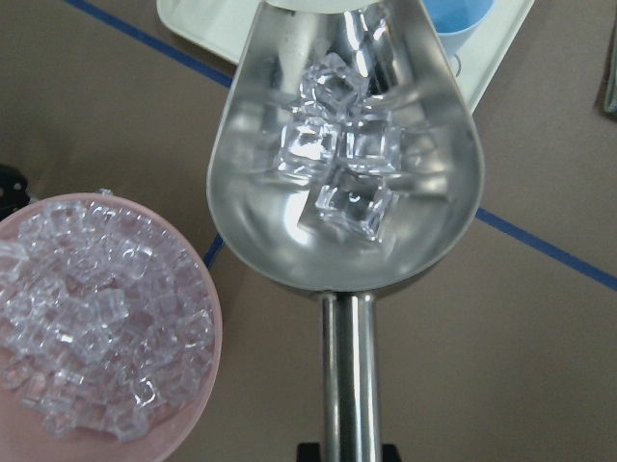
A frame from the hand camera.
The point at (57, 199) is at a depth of 13 inches.
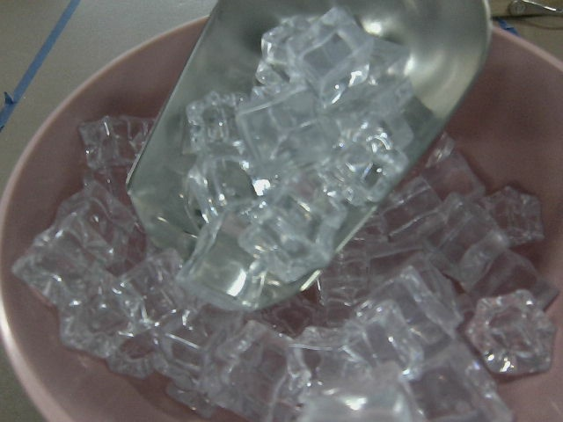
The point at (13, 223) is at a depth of 6 inches.
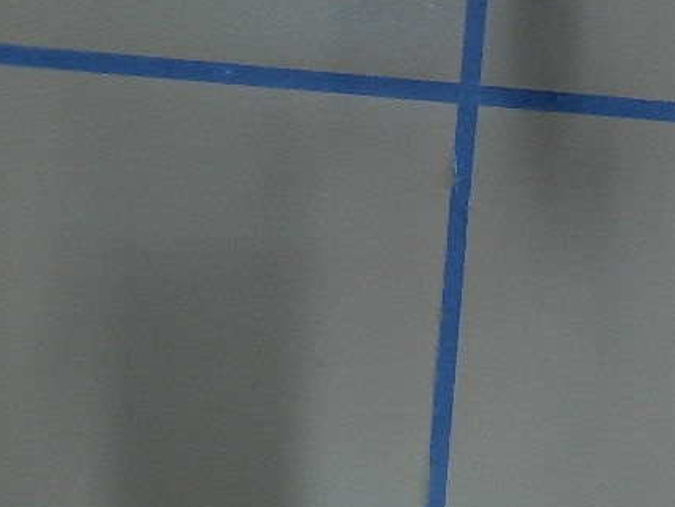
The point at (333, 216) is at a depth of 14 inches.
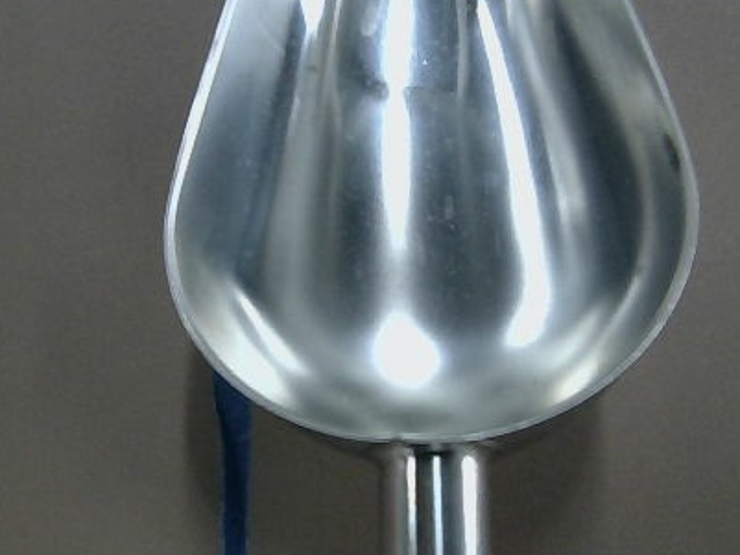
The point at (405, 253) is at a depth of 7 inches.
